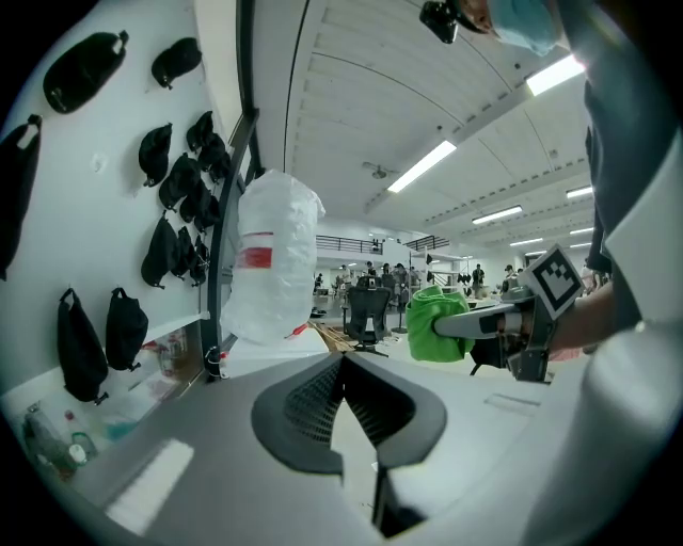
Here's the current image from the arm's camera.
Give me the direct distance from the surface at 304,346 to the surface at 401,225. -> 4.58 meters
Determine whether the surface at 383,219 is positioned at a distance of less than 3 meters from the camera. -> No
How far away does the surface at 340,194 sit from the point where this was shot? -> 3.14 meters
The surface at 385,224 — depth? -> 4.41 meters
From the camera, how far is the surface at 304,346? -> 0.45 meters
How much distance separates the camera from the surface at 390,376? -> 0.07 meters
